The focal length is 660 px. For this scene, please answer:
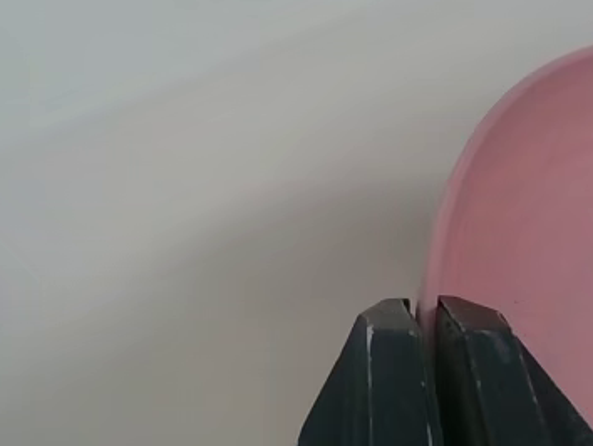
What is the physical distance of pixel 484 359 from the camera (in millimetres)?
72

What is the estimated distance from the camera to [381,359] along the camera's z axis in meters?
0.07

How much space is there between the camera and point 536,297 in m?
0.13

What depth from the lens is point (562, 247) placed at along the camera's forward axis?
5.44 inches

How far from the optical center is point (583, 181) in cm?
14.8

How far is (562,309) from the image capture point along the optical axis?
131 millimetres

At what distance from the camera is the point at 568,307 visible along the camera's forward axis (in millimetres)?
132
